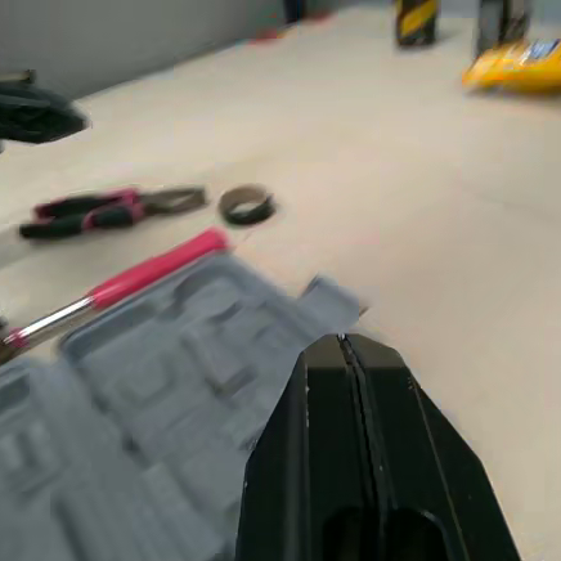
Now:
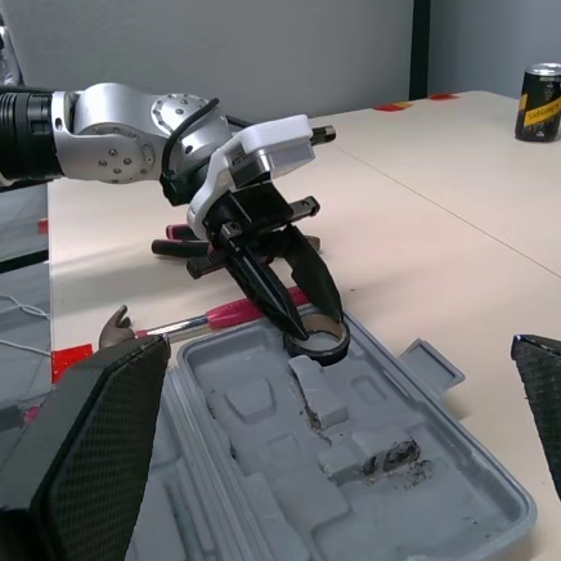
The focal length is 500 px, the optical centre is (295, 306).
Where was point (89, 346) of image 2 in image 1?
out of view
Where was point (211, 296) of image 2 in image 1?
[92, 273]
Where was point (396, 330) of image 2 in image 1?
[294, 270]
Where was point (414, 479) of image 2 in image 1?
hidden
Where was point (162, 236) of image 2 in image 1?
[30, 217]
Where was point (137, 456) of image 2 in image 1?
on the gripper
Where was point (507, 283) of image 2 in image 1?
[405, 199]
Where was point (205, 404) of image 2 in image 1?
[91, 400]
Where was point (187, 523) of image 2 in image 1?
[83, 538]
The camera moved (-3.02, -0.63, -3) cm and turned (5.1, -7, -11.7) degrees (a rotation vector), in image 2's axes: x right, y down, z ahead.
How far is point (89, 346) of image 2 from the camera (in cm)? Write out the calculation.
Match in image 1: out of view, so can't triangulate
Estimated depth ≈ 36.7 cm
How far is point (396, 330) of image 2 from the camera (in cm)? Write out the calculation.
Match in image 1: (294, 270)
Lens distortion: small
Corrected for the turn = (294, 270) rotated by (-5.1, 7, 11.7) degrees = (358, 321)
Shift in x = 358 - 396 = -38 px
Pixels from centre = 358 - 295 = 63 px
Depth = (focal length * move right - pixels from centre * move ahead) / shift = (500 * (-3.02) - 63 * (-3)) / (-38) = (-1510 - (-189)) / (-38) = -1321 / (-38) = 34.8 cm
